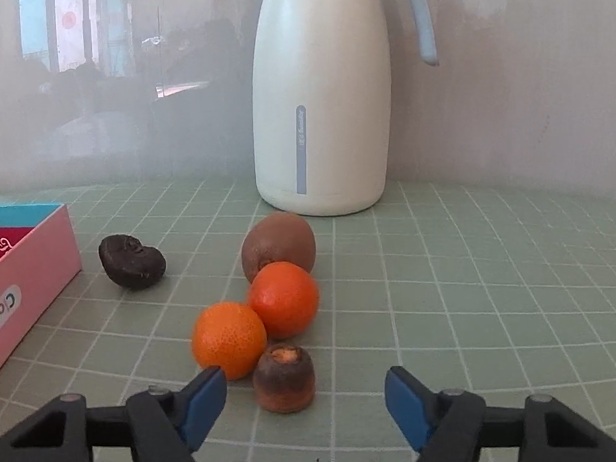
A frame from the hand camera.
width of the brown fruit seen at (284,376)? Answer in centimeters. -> 2.8
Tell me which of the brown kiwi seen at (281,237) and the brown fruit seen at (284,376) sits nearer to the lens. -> brown fruit
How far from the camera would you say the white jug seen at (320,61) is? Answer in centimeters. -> 28.7
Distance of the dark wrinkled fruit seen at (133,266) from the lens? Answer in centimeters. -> 25.5
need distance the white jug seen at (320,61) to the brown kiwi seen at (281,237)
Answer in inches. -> 6.1
